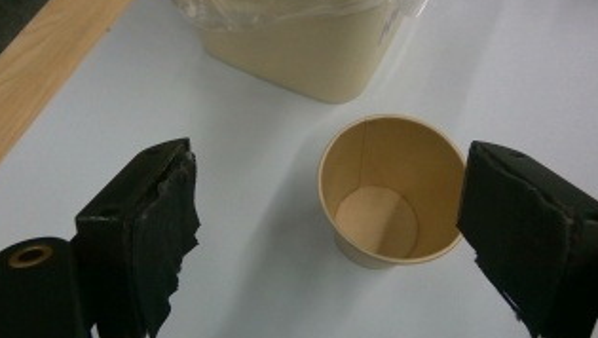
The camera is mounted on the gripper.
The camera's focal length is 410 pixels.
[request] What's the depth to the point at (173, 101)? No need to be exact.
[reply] I'd estimate 0.32 m.
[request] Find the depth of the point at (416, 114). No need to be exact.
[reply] Close to 0.30 m.
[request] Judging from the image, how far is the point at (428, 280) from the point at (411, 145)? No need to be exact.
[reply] Straight line: 0.09 m.
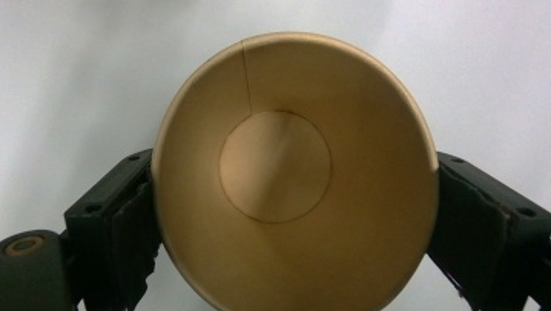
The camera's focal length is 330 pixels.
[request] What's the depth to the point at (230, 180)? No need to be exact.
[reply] I'd estimate 0.16 m.
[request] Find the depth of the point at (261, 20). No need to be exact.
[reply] Close to 0.16 m.
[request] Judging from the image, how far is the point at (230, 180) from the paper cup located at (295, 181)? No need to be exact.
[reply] Straight line: 0.03 m.
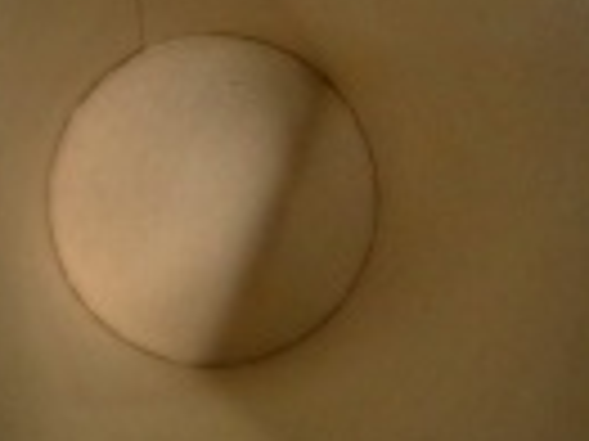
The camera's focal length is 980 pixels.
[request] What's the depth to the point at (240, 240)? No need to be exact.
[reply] I'd estimate 0.16 m.
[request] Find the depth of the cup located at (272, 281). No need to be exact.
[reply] Close to 0.16 m.
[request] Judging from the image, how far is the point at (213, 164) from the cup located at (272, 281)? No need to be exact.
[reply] Straight line: 0.02 m.
